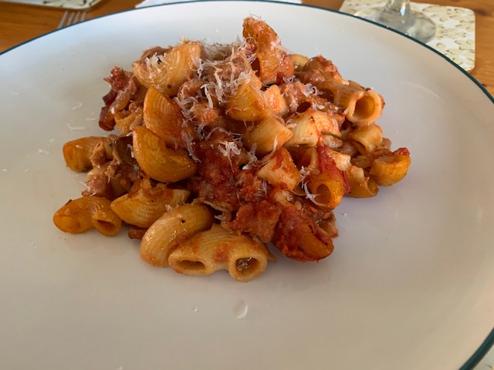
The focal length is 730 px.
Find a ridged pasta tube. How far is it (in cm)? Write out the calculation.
Location: (220, 254)
Edge pixels: (170, 253), (268, 256)
Size in pixels = √((268 - 170)² + (256 - 253)²) = 98 px
Real size ≈ 4.1 cm
Depth = focal length × real size / size in pixels = 730 × 4.1 / 98 = 30.5 cm
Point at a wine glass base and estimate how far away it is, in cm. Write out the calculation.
Location: (402, 22)
Edge pixels: (355, 12), (434, 31)
Size in pixels = √((434 - 355)² + (31 - 12)²) = 81 px
Real size ≈ 5.5 cm
Depth = focal length × real size / size in pixels = 730 × 5.5 / 81 = 49.6 cm
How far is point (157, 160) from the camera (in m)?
0.32
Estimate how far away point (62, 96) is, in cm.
39.9
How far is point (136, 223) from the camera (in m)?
0.32
